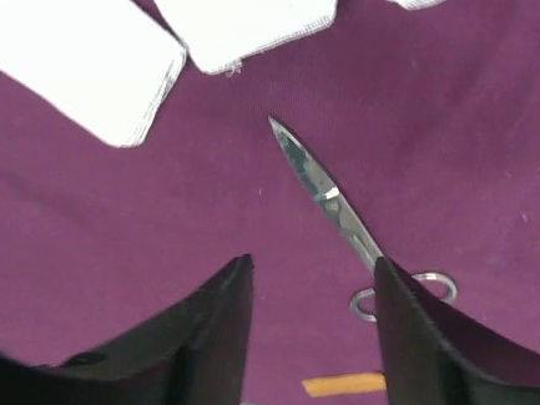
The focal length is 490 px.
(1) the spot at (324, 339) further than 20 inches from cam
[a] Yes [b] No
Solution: [b]
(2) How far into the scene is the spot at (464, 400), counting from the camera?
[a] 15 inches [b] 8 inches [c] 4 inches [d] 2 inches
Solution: [d]
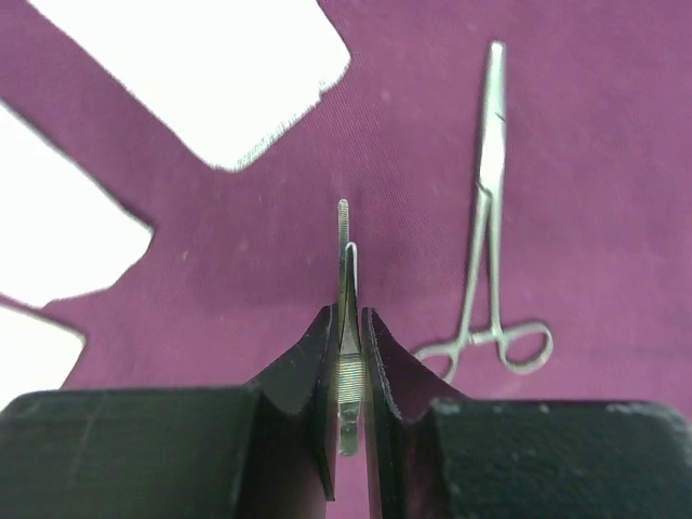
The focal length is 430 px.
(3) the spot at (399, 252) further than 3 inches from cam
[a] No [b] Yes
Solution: [b]
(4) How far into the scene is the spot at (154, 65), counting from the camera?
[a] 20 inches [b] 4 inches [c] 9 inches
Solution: [b]
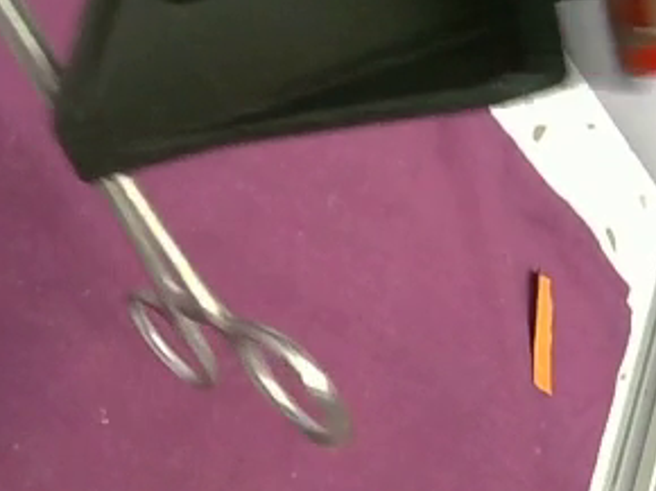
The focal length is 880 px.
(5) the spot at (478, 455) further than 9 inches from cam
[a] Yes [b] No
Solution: [a]
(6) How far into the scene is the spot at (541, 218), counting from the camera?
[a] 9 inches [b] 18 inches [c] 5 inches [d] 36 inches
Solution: [b]
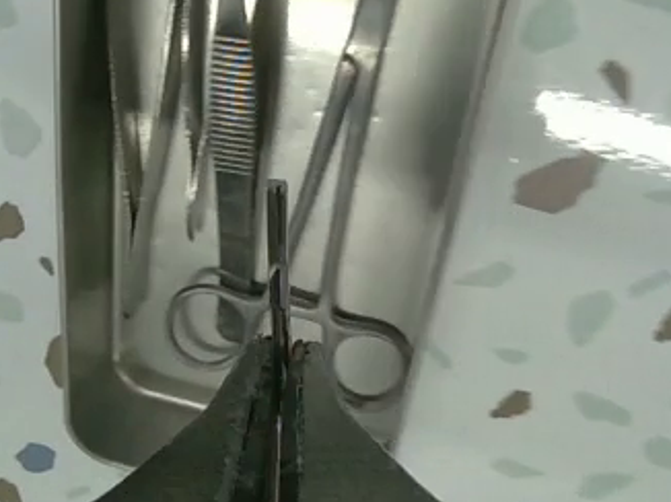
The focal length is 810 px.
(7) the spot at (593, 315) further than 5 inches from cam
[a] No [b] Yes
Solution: [b]
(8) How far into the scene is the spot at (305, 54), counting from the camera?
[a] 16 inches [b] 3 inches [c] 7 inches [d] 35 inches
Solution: [c]
